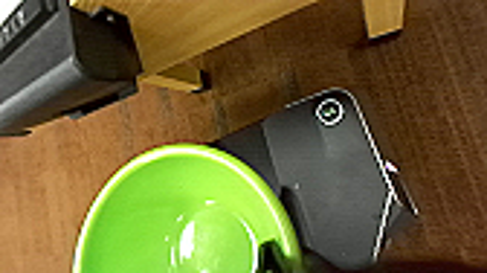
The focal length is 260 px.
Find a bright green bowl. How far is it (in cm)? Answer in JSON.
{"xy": [184, 219], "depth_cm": 17.7}
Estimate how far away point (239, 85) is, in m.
1.017
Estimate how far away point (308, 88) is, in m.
0.873
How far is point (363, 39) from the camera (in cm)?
78.3
